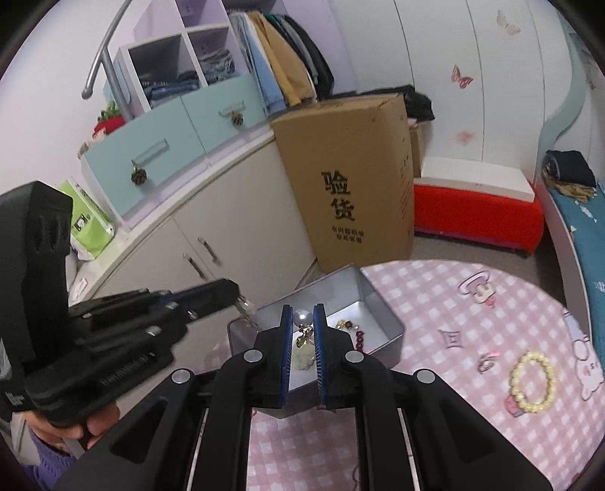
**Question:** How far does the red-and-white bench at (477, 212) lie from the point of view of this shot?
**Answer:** 90.1 cm

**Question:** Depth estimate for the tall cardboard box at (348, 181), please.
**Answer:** 80.4 cm

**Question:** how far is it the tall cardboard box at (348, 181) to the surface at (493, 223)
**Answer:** 79.7 cm

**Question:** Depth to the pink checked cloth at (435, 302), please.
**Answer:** 23.8 cm

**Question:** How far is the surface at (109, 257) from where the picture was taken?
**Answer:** 49.9 cm

